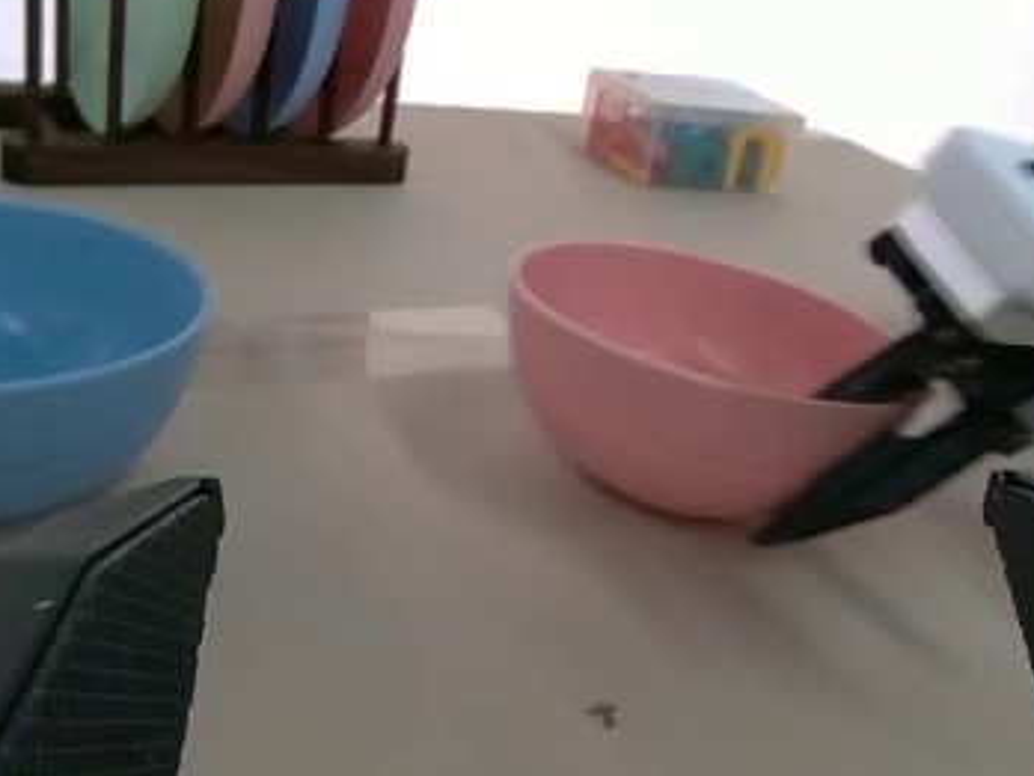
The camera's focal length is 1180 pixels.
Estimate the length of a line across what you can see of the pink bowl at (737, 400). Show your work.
Physical span ≈ 10.7 cm
Edge pixels: (511, 330), (863, 440)
Span in pixels = √((863 − 511)² + (440 − 330)²) = 369 px
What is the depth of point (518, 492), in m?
0.361
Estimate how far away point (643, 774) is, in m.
0.257
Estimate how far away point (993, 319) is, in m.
0.280
